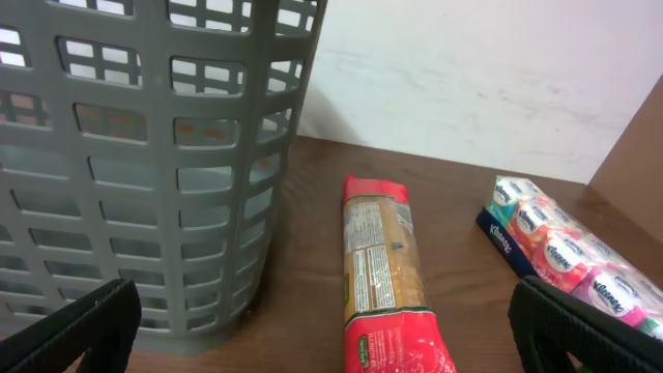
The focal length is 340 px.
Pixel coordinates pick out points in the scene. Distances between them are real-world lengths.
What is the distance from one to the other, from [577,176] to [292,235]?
2.009 ft

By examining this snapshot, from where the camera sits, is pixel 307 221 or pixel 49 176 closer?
pixel 49 176

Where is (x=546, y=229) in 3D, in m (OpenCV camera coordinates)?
(0.234, 0.048, 0.359)

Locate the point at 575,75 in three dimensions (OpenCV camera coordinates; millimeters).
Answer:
(418, -186, 563)

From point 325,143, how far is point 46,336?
566mm

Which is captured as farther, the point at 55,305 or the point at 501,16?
the point at 501,16

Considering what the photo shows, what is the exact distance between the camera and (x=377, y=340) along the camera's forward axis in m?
0.240

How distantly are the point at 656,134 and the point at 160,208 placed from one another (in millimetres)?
753

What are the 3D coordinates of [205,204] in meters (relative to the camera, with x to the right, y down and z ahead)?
(-0.059, 0.009, 0.160)

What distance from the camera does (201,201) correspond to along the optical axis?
6.23 inches

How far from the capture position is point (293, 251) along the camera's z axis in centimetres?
36.1

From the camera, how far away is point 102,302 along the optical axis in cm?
7.6

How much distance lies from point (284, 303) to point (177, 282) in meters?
0.130

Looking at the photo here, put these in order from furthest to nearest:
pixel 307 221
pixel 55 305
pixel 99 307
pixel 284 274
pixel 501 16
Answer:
pixel 501 16, pixel 307 221, pixel 284 274, pixel 55 305, pixel 99 307

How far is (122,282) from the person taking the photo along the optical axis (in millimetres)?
86

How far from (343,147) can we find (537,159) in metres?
0.379

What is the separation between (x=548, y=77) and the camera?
0.566 meters

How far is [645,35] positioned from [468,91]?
0.275 m

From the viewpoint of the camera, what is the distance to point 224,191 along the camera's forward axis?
0.159 metres

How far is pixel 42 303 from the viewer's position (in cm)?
19.8

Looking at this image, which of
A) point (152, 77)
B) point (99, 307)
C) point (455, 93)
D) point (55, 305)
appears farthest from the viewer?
point (455, 93)

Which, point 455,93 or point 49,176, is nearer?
point 49,176

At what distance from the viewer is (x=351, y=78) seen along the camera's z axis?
1.887 ft
